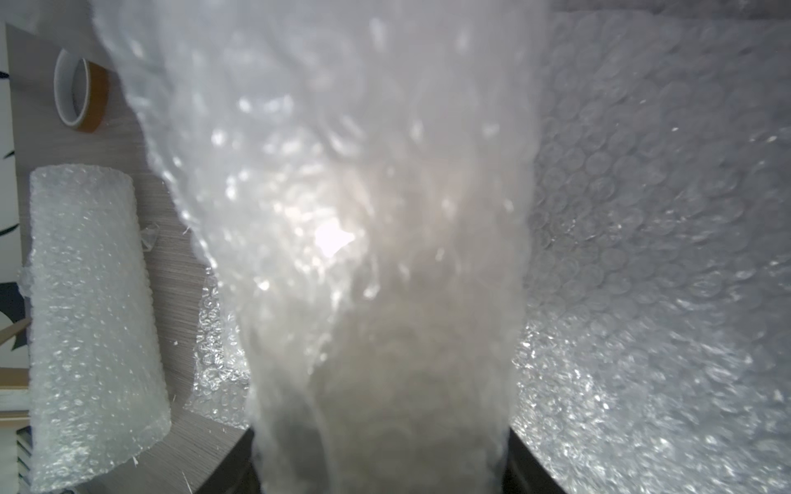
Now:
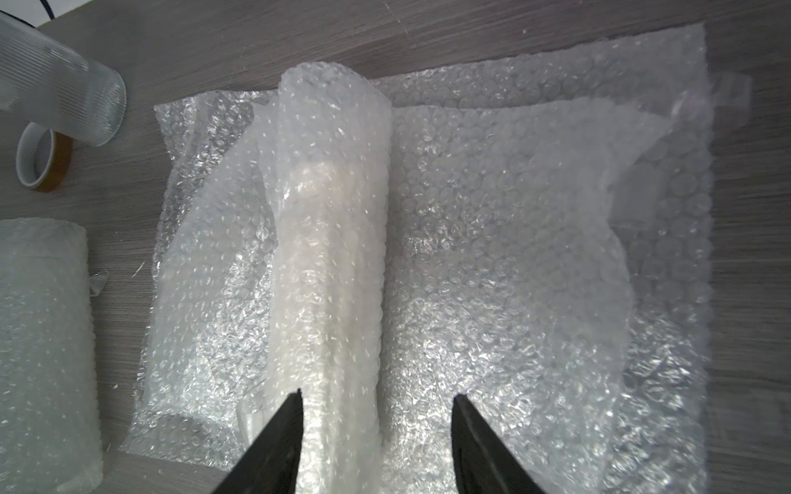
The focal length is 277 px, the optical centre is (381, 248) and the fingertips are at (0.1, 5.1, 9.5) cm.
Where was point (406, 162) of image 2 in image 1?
[564, 109]
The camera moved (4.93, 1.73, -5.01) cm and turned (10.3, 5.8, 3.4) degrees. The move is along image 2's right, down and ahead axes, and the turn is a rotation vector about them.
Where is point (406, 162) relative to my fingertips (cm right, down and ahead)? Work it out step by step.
In image 1: (564, 109)
Lens distortion: small
Without the rotation = (564, 109) rotated by (-10.3, -5.8, -3.4) degrees = (509, 164)
Shift in x = 509 - 406 = 103 px
Pixels from centre = 509 - 381 = 128 px
Depth = (focal length * move right - pixels from centre * move ahead) / shift = (277 * 4.93 - 128 * (-5.01)) / 103 = (1365.61 - (-641.28)) / 103 = 2006.89 / 103 = 19.5 cm
Right of the camera ~ 1.8 cm
Down from the camera ~ -5.7 cm
From the fingertips = (right, down, depth) - fingertips = (1.8, -5.7, 19.5) - (0.1, 5.1, 9.5) = (1.7, -10.8, 10.0) cm
Between the fingers? no
